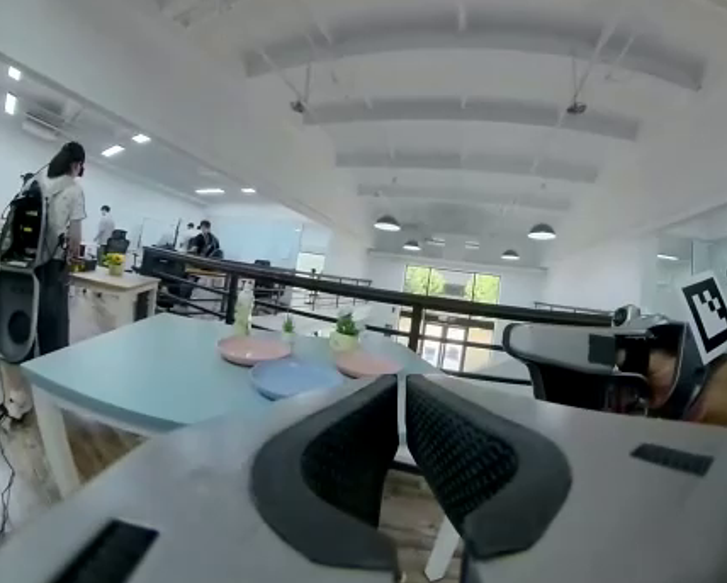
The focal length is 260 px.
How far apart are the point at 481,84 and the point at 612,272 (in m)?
4.075

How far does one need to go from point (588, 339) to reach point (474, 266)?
678.6cm

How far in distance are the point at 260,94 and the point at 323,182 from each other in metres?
2.325

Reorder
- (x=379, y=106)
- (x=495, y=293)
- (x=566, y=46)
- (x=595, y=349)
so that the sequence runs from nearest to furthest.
(x=595, y=349), (x=566, y=46), (x=379, y=106), (x=495, y=293)

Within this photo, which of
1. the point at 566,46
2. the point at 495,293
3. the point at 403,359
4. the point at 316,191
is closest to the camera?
the point at 403,359

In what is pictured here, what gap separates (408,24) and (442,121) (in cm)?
174.2

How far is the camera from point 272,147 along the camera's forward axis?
364.3 cm

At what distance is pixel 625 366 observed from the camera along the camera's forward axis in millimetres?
131

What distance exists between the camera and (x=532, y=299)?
19.569 feet

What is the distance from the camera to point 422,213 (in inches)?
251.98

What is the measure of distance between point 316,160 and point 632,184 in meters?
6.153

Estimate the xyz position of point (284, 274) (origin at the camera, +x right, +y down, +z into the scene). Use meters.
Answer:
(-0.537, -0.107, 1.730)

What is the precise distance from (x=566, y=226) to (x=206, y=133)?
7407mm

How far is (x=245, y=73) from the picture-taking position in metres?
2.632

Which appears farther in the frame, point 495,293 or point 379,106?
point 495,293

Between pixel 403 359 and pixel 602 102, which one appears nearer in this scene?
pixel 403 359

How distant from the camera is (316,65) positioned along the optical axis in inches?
99.74

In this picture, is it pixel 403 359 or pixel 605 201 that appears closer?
pixel 403 359

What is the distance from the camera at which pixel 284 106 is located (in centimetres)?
339.6

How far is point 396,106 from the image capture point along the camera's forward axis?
3.341 meters

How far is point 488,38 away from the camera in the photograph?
1606 millimetres

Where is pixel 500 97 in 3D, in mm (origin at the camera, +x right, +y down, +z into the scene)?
(1863, -2664, 2616)

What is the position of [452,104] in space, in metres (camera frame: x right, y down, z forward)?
(1.293, -2.788, 3.057)
